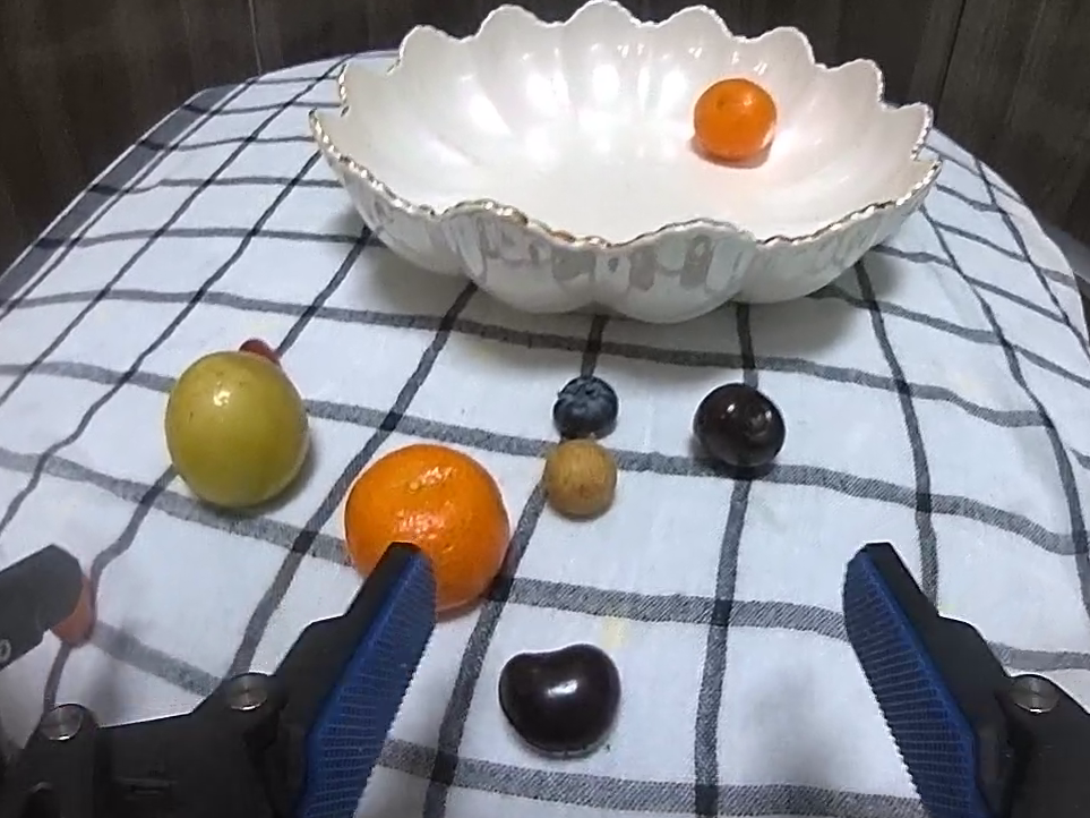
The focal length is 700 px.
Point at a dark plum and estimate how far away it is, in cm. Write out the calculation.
Pixel: (737, 429)
Edges: (699, 407), (778, 453)
Apparent size = √((778 - 699)² + (453 - 407)²) = 91 px
Actual size ≈ 2.9 cm
Distance from the camera = focal length · actual size / apparent size = 700 · 2.9 / 91 = 22.3 cm
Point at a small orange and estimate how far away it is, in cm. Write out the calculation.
Pixel: (737, 122)
Edges: (692, 120), (776, 123)
Apparent size = √((776 - 692)² + (123 - 120)²) = 84 px
Actual size ≈ 4.5 cm
Distance from the camera = focal length · actual size / apparent size = 700 · 4.5 / 84 = 37.5 cm
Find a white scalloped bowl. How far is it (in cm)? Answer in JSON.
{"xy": [629, 261], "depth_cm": 21.0}
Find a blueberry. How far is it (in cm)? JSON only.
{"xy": [586, 406], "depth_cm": 22.5}
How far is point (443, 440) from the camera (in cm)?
22.4
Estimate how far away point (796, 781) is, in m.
0.145
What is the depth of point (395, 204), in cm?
22.1
